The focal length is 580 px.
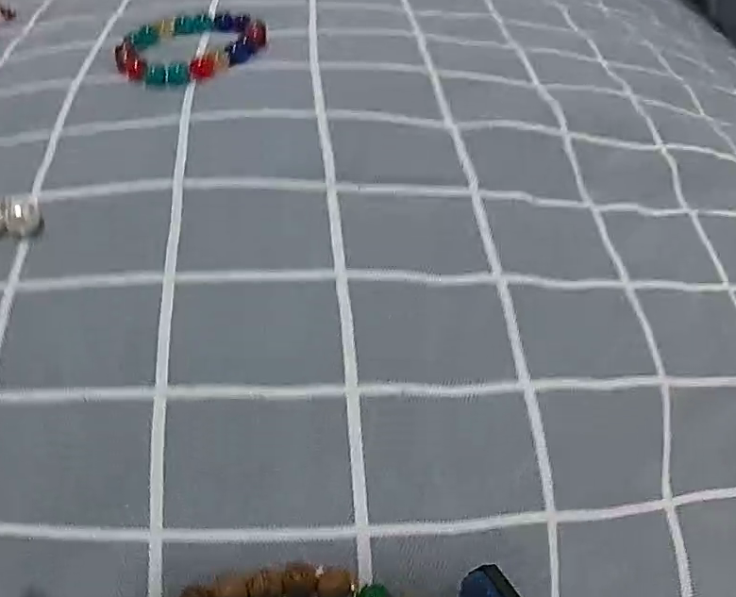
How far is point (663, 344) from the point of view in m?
0.18

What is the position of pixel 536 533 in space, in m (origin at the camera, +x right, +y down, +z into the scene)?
(0.045, 0.057, 0.136)

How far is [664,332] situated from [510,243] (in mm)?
60

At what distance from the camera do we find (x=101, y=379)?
14.1 cm

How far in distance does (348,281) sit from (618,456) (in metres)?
0.09

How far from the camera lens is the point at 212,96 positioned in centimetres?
21.4

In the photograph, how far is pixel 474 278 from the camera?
0.18 metres

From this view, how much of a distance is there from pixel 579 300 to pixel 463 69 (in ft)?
0.41

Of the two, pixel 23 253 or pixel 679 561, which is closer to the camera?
pixel 679 561

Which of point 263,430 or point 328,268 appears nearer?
point 263,430

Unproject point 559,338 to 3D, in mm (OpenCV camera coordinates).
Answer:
(59, 10, 171)

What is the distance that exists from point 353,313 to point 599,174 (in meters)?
0.12

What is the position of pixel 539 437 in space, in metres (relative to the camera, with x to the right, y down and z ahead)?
(0.048, 0.035, 0.152)

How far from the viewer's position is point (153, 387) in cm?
14.2

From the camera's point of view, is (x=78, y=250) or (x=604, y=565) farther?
(x=78, y=250)

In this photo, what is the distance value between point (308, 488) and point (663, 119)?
9.40 inches

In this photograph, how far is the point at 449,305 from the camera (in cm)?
17.1

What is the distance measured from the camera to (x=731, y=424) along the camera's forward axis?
164 millimetres

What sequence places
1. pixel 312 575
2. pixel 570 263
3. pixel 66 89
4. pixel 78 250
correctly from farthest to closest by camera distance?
1. pixel 66 89
2. pixel 570 263
3. pixel 78 250
4. pixel 312 575

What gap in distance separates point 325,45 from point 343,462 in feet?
0.62

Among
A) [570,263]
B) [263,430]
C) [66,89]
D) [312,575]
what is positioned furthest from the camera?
[66,89]

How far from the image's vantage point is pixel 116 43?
0.778 feet

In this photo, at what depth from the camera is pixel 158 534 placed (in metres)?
0.12
